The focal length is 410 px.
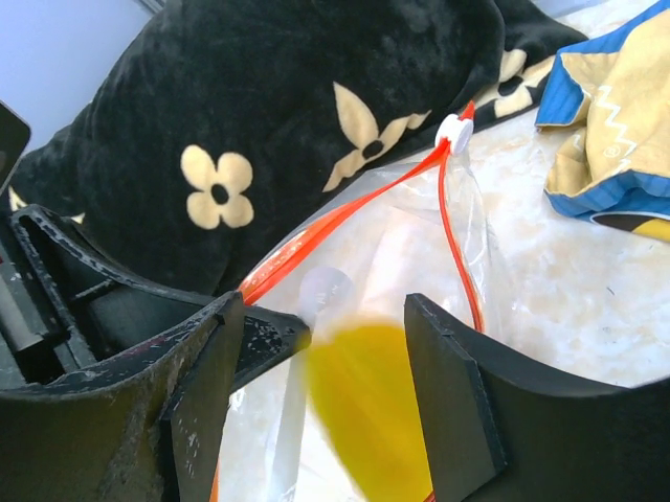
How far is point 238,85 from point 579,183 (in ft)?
1.088

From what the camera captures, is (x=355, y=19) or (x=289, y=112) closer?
(x=355, y=19)

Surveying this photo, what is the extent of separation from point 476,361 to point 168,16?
0.492 metres

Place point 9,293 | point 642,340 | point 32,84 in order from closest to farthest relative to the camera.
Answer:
point 9,293 → point 642,340 → point 32,84

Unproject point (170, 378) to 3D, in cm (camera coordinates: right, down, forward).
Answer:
(-3.4, 2.6, 8.5)

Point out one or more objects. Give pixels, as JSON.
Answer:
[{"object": "blurred yellow fruit", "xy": [361, 419]}]

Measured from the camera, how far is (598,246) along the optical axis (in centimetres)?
32.6

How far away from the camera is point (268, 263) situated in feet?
0.606

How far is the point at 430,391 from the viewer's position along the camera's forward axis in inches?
4.49

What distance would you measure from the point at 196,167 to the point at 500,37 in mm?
358

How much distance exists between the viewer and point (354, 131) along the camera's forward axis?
0.460m

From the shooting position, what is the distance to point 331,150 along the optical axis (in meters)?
0.470

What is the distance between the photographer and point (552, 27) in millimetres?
439

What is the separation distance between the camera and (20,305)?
0.134 meters

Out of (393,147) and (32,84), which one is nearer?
(393,147)

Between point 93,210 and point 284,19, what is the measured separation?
0.308 metres

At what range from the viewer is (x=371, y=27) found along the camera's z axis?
0.401m

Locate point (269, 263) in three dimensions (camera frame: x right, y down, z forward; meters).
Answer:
(-0.029, 0.004, 0.185)
